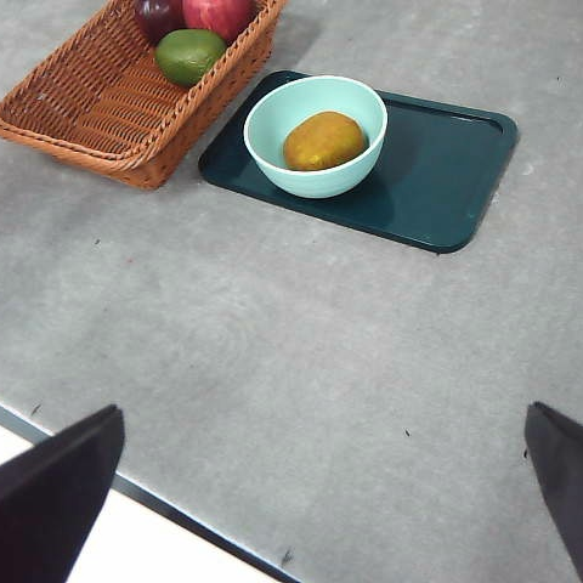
1. Distance and direction, both horizontal and vertical, from the gripper's aim to the teal bowl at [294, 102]?
Left by 2.7 cm / up by 5.1 cm
2. Relative to where the hand is now, is the dark teal plate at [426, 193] left or right?
Right
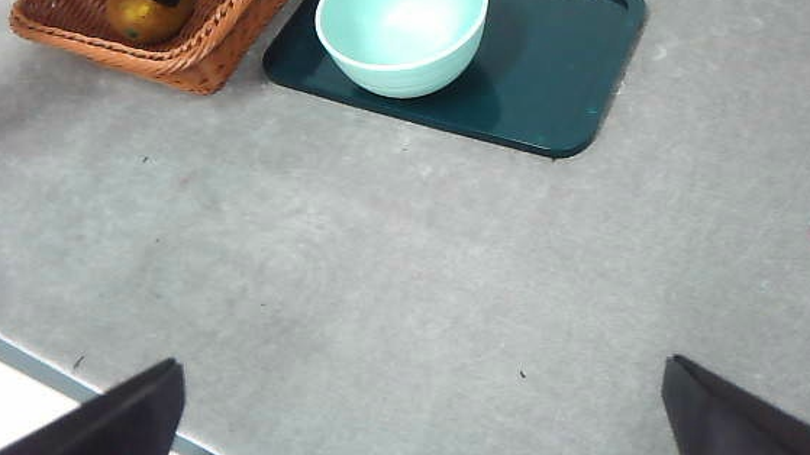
3. Distance and direction, both horizontal and vertical, from the gripper's aim to the teal bowl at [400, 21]?
Left by 1.7 cm / up by 3.4 cm
4. Relative to where the hand is now, is the dark teal plate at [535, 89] left or right?
Right
